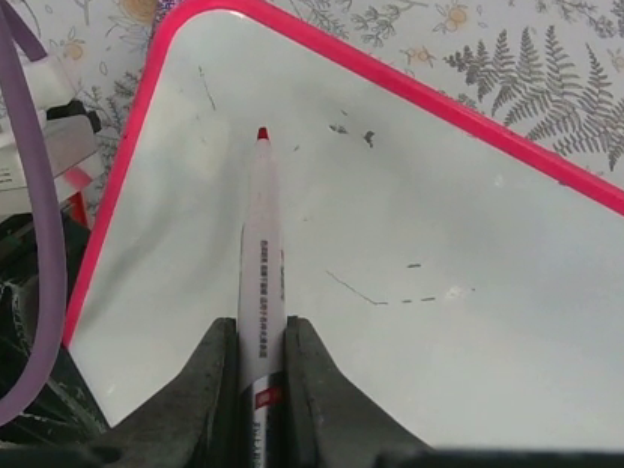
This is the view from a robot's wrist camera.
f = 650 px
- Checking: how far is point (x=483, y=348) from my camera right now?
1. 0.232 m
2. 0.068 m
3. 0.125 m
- 1
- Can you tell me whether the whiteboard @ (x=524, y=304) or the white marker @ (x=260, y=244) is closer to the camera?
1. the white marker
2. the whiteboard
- 1
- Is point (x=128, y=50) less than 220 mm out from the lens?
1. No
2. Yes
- 1
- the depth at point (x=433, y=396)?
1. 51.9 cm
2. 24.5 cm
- 2
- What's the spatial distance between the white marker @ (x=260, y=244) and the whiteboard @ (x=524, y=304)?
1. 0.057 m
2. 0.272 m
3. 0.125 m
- 3
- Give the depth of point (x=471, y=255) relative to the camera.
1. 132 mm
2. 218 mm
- 2
